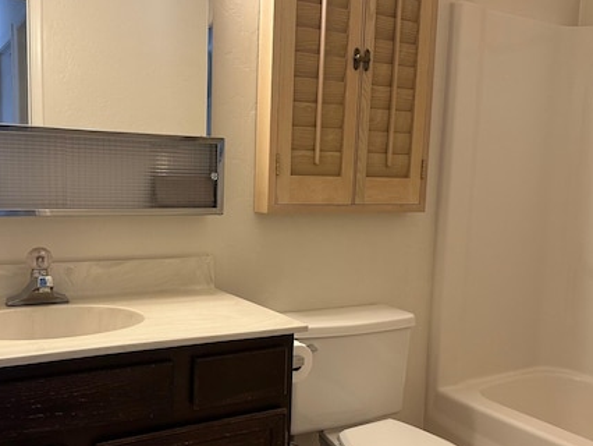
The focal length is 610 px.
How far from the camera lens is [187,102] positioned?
1.84 meters

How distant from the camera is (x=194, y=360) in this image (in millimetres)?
1413

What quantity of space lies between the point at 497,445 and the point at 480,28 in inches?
61.5

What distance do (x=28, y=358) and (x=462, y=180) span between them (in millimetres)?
1822

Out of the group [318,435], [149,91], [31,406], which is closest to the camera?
[31,406]

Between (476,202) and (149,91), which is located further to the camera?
(476,202)

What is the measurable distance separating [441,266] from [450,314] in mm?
199

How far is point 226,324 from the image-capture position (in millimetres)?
1522

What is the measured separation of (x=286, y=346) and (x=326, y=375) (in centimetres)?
43

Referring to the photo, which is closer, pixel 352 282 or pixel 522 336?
pixel 352 282

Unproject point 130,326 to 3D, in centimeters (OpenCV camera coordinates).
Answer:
(-43, 27, 154)

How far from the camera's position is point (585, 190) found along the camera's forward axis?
279 centimetres

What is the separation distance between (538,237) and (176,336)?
76.7 inches

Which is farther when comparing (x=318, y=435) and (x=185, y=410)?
(x=318, y=435)

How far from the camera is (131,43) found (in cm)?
174

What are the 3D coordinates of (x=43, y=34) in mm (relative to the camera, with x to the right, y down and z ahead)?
(-670, -500, 1594)

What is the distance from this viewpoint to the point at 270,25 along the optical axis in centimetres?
190

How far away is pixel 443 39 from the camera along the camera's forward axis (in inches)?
95.2

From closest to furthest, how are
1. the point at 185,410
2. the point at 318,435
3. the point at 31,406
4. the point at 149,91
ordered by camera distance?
the point at 31,406, the point at 185,410, the point at 149,91, the point at 318,435

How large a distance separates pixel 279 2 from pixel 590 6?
63.9 inches

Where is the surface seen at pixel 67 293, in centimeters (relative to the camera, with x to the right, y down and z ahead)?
(-65, 20, 169)

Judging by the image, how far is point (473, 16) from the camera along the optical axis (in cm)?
244

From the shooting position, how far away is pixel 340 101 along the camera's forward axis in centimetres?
205
